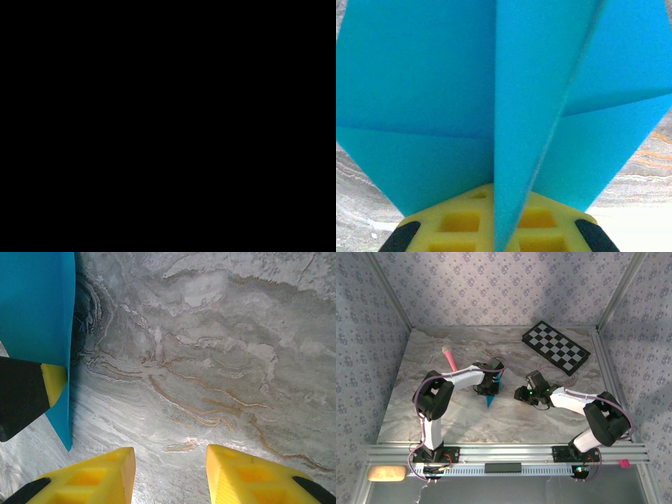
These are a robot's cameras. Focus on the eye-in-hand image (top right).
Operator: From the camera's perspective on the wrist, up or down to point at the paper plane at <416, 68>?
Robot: Up
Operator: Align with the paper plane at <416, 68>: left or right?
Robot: Left
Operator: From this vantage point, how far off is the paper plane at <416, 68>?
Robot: Roughly 6.1 cm
